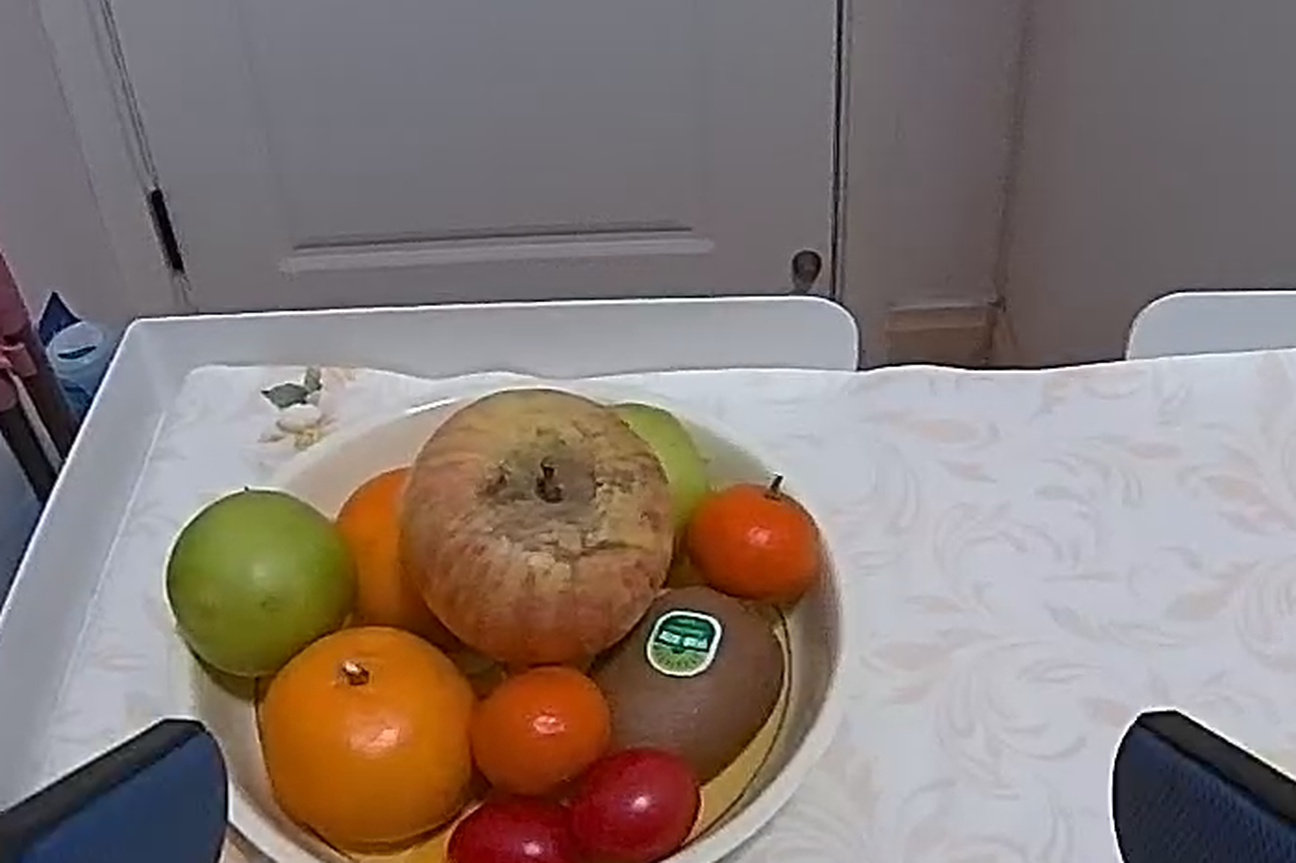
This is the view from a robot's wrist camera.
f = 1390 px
Centered and lined up on top of the red tomato at (639, 802), would the large apple at (535, 519) extend past both ends of it?
yes

Drawing a vertical line through the kiwi, how many of the green apple at (258, 576) and the kiwi lie strictly to its right in the picture: none or one?
none

Which item needs only a narrow doorway for the arm to carry it through, the large apple at (535, 519) or the red tomato at (639, 802)?
the red tomato

Someone meant to say 'the right one' of the green apple at (258, 576) and the red tomato at (639, 802), as the camera sees them, but said 'the left one' by mistake. Which did they intend, the green apple at (258, 576) or the red tomato at (639, 802)?
the red tomato

